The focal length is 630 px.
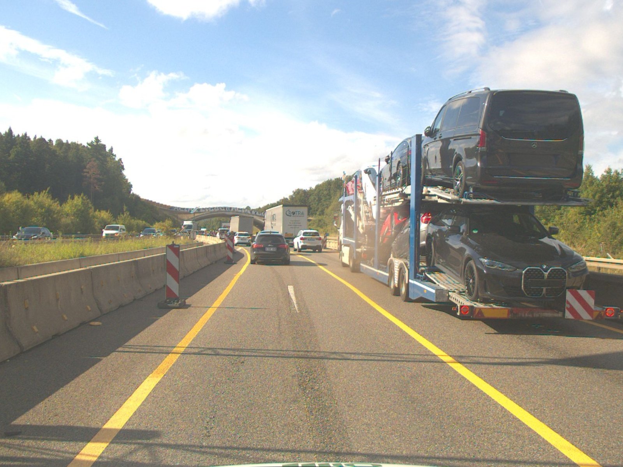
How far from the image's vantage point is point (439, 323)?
35.1 ft

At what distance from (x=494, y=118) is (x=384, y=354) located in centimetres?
429

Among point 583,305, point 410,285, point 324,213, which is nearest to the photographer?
point 583,305

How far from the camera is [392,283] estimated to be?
53.0 ft

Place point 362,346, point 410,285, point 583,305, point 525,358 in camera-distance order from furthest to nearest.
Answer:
point 410,285 → point 583,305 → point 362,346 → point 525,358

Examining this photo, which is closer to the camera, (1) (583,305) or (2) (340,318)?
(1) (583,305)

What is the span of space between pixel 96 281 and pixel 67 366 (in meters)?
4.39

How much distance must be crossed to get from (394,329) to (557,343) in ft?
7.93

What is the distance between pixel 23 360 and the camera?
7.30 meters

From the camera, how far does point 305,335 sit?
30.4 feet

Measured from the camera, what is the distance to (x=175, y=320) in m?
10.8

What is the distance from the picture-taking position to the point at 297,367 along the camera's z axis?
7163mm

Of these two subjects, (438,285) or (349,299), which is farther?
(349,299)

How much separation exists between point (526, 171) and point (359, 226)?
13266 millimetres

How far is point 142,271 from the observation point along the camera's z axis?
48.7 feet

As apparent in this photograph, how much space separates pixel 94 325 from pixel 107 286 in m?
1.96

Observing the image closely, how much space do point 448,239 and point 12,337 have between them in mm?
7851

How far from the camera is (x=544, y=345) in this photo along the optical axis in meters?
8.88

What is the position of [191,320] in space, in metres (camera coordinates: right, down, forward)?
(-2.05, 1.42, 10.72)

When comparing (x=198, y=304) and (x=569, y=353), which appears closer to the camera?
(x=569, y=353)

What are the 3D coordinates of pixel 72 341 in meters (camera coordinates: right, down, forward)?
(-3.28, 1.41, 8.57)

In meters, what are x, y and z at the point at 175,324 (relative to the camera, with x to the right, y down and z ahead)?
(-2.23, 1.42, 10.29)

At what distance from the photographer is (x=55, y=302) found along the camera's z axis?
9.03 metres
